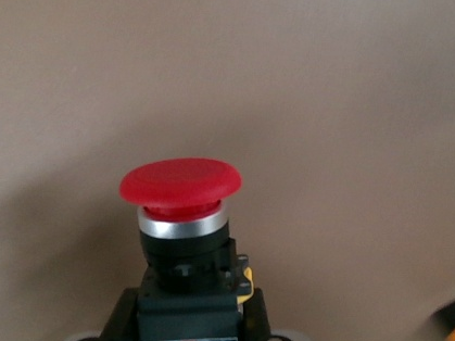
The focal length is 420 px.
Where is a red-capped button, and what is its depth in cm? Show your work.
Location: (179, 190)
Edges: (119, 189), (238, 189)
Apparent span = 238 - 119 = 119 px
True span: about 3.9 cm
Depth = focal length * true span / apparent span = 420 * 3.9 / 119 = 13.8 cm
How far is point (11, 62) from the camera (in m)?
0.355
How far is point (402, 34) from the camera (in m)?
0.330
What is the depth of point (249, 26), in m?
0.337
